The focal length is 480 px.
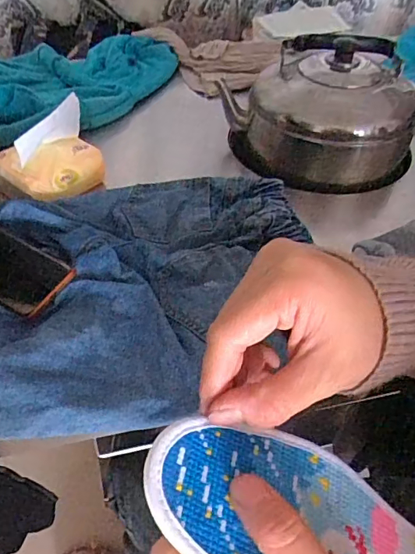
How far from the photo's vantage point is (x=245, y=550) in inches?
7.20

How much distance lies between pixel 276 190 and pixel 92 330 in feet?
0.999

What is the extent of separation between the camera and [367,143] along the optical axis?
0.689 metres

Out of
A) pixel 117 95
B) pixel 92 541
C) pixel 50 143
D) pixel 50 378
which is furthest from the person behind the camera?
pixel 92 541

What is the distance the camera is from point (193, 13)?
1681mm

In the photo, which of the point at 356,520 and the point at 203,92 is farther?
the point at 203,92

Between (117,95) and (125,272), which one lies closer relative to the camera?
(125,272)

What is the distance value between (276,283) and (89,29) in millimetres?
1684

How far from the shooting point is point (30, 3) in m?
1.477

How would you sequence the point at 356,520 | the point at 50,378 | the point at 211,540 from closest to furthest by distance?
the point at 211,540
the point at 356,520
the point at 50,378

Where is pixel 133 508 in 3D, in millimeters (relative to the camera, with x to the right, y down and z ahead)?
(-79, 245, 496)

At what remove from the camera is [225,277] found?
52.6cm

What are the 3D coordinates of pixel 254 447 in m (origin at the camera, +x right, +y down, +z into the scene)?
(0.021, 0.077, 0.215)

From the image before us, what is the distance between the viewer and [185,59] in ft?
3.029

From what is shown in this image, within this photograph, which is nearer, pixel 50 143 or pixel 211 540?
pixel 211 540

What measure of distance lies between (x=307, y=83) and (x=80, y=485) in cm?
89.4

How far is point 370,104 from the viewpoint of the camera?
2.332 feet

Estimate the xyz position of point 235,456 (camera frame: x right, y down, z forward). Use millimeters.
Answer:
(12, 78, 208)

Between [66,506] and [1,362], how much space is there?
2.287 feet

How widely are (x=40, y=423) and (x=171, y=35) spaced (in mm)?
825

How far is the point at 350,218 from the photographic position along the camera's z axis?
28.01 inches

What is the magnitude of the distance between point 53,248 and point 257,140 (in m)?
0.354

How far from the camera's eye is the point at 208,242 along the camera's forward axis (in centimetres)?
56.6
